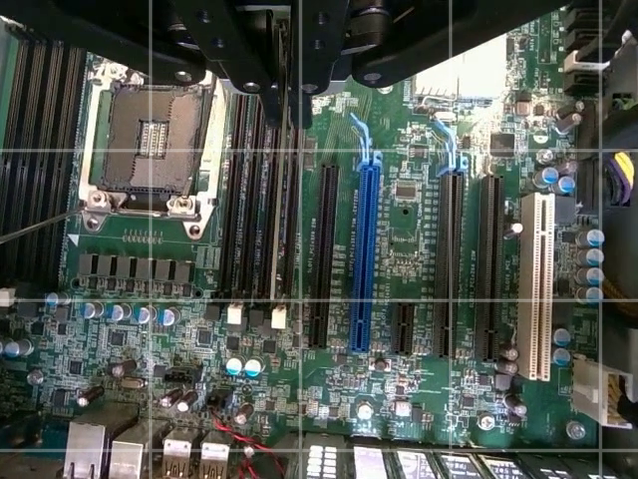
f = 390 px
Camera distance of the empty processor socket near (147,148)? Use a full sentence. The distance between the lens and the empty processor socket near (147,148) is 20.8 cm.
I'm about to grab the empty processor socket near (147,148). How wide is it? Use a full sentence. The real-world width of the empty processor socket near (147,148) is close to 5.0 cm.
